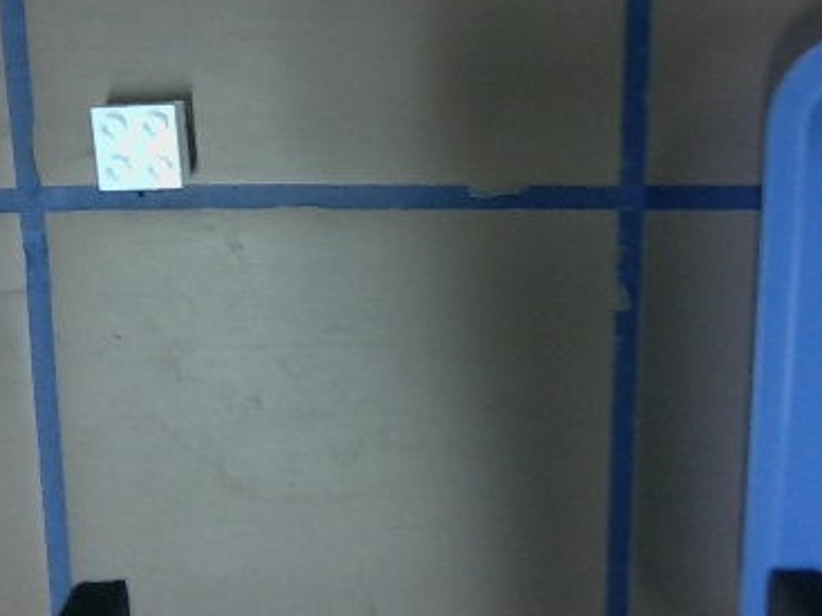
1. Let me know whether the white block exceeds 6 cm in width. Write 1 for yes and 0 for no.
0
